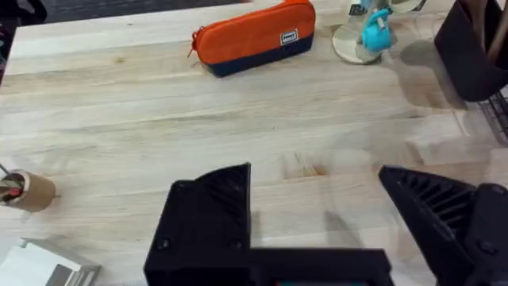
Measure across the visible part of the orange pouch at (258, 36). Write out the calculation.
Physical size ~ 23.1 cm
Edges: (198, 56), (315, 19)
Size in pixels = sqrt((315 - 198)**2 + (56 - 19)**2) = 123 px
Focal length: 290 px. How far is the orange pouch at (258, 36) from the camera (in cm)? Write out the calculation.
Depth = focal length * physical size / size in pixels = 290 * 23.1 / 123 = 54.5 cm
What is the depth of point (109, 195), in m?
0.499
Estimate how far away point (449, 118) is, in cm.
51.6
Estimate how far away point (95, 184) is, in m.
0.508
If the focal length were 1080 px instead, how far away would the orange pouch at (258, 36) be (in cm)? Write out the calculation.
Depth = focal length * physical size / size in pixels = 1080 * 23.1 / 123 = 202.8 cm
